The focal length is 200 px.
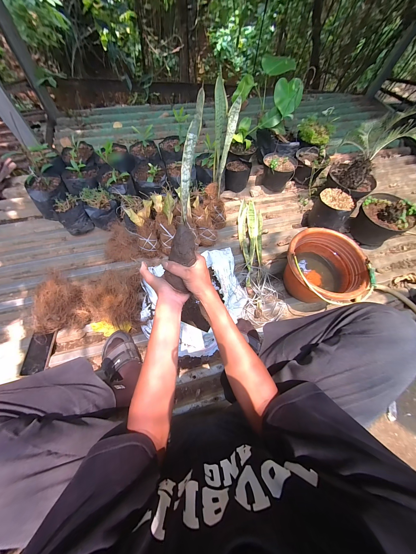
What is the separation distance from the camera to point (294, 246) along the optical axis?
72.9 centimetres

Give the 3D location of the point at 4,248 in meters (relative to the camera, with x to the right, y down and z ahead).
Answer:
(-0.883, -0.123, 0.884)

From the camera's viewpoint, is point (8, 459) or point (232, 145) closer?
point (8, 459)

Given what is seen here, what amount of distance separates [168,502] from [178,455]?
10.6 centimetres

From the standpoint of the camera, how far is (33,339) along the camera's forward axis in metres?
0.69

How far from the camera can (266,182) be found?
108.8 cm

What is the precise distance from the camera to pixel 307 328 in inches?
17.14

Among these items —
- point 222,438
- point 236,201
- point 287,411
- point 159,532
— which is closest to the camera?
point 159,532

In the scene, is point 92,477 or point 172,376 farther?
point 172,376

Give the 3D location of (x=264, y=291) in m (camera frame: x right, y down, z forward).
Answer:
(0.226, 0.058, 0.816)

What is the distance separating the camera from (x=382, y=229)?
34.15 inches

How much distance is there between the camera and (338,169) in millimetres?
1030

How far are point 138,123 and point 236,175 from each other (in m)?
0.81

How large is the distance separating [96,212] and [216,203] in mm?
509

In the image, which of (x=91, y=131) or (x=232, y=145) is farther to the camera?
(x=91, y=131)

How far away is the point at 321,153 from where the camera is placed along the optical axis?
1.07 metres

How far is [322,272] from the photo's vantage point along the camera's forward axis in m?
0.84

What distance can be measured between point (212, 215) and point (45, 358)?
0.80 meters

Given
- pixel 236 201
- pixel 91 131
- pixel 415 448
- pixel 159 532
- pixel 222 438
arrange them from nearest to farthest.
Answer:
1. pixel 159 532
2. pixel 222 438
3. pixel 415 448
4. pixel 236 201
5. pixel 91 131

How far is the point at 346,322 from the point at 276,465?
0.24 meters

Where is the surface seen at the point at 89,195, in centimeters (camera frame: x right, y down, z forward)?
(-50.1, -34.4, 86.4)

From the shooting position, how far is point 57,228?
95.0 centimetres

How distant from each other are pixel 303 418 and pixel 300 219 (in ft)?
3.07
